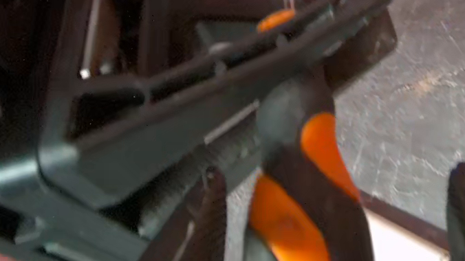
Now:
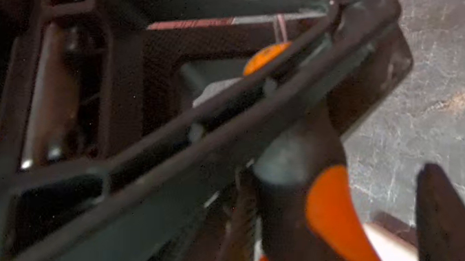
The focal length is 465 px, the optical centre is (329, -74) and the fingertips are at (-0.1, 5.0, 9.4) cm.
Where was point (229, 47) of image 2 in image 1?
[239, 11]
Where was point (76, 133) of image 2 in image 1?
[120, 57]
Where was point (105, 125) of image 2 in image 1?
[143, 54]
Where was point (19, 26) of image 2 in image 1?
out of view
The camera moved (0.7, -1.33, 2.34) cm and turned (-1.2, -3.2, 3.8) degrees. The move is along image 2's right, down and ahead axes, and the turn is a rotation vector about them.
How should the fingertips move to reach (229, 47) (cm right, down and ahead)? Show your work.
In image 1: (239, 11)
Lens distortion: small
With the camera's turn undone = (239, 11) rotated by (1.2, 3.2, -3.8) degrees = (271, 5)
Shift in x = 271 - 229 = 42 px
Pixels from centre = 271 - 329 = -58 px
Depth = (focal length * move right - pixels from centre * move ahead) / shift = (465 * 0.7 - (-58) * 2.34) / 42 = (325.5 - (-135.72)) / 42 = 461.22 / 42 = 11.0 cm
Right of the camera: about -2.4 cm
Down from the camera: about 2.7 cm
From the fingertips = (right, down, depth) - fingertips = (-2.4, 2.7, 11.0) - (-0.1, 5.0, 9.4) = (-2.3, -2.3, 1.6) cm
If I closed now, would that point be between the fingertips? no
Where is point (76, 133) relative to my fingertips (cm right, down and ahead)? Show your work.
In image 1: (120, 57)
Lens distortion: small
With the camera's turn undone = (120, 57) rotated by (1.2, 3.2, -3.8) degrees = (160, 56)
Shift in x = 160 - 76 = 84 px
Pixels from centre = 160 - 329 = -169 px
Depth = (focal length * move right - pixels from centre * move ahead) / shift = (465 * 0.7 - (-169) * 2.34) / 84 = (325.5 - (-395.46)) / 84 = 720.96 / 84 = 8.6 cm
Right of the camera: about -4.7 cm
Down from the camera: about 3.6 cm
From the fingertips = (right, down, depth) - fingertips = (-4.7, 3.6, 8.6) - (-0.1, 5.0, 9.4) = (-4.6, -1.4, -0.8) cm
If I closed now, would that point be between the fingertips? maybe
